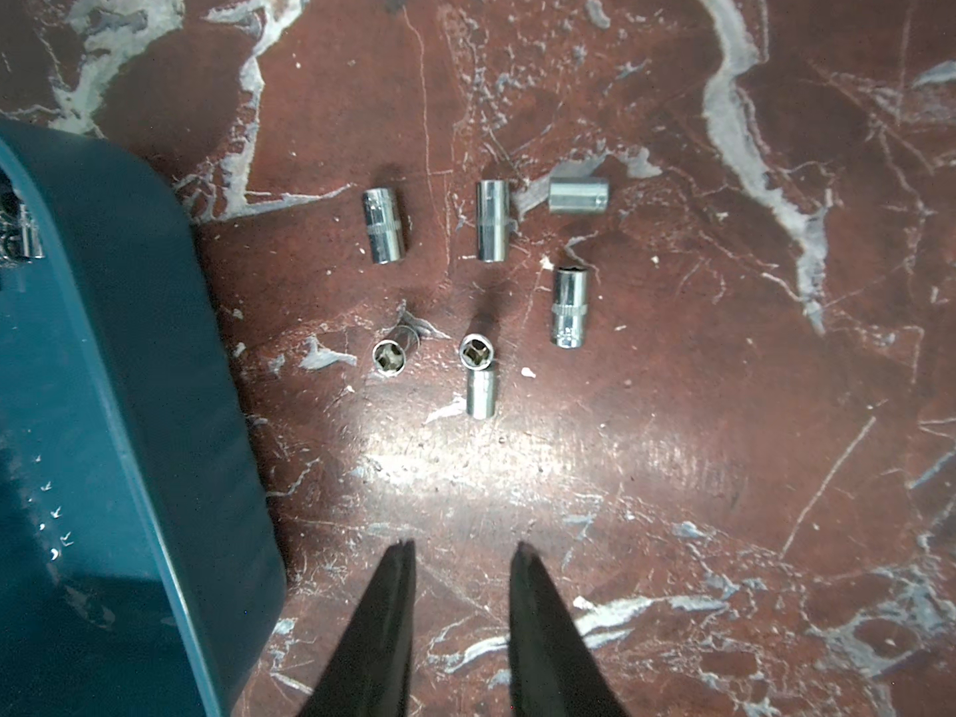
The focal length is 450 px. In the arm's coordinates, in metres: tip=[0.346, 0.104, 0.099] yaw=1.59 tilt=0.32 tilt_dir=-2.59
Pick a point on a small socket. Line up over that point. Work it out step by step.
Small socket: at (475, 346)
Spot straight below the gripper: (495, 410)
Offset right in the picture ≈ -0.006 m
Offset up in the picture ≈ 0.027 m
Picture right, in the arm's axes = (cos(yaw), sin(yaw)) = (cos(1.59), sin(1.59)) = (-0.019, 1.000)
Picture up, in the arm's axes = (-sin(yaw), cos(yaw)) = (-1.000, -0.019)
Move = offset right × picture right + offset up × picture up = -0.006 × (-0.019, 1.000) + 0.027 × (-1.000, -0.019) = (-0.027, -0.007) m
Target = tip + move = (0.346, 0.104) + (-0.027, -0.007) = (0.319, 0.097) m
Length of the move = √((-0.027)² + (-0.007)²) = 0.028 m
Already lined up (within 0.02 m)? 0.028 ≥ 0.02, so no
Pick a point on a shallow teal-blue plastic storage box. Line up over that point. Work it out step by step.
Shallow teal-blue plastic storage box: at (57, 571)
Spot straight below the gripper: (495, 410)
Offset right in the picture ≈ -0.234 m
Offset up in the picture ≈ -0.108 m
Picture right, in the arm's axes = (cos(yaw), sin(yaw)) = (cos(1.59), sin(1.59)) = (-0.019, 1.000)
Picture up, in the arm's axes = (-sin(yaw), cos(yaw)) = (-1.000, -0.019)
Move = offset right × picture right + offset up × picture up = -0.234 × (-0.019, 1.000) + (-0.108) × (-1.000, -0.019) = (0.112, -0.232) m
Target = tip + move = (0.346, 0.104) + (0.112, -0.232) = (0.458, -0.128) m
Length of the move = √(0.112² + (-0.232)²) = 0.258 m
Already lined up (within 0.02 m)? 0.258 ≥ 0.02, so no
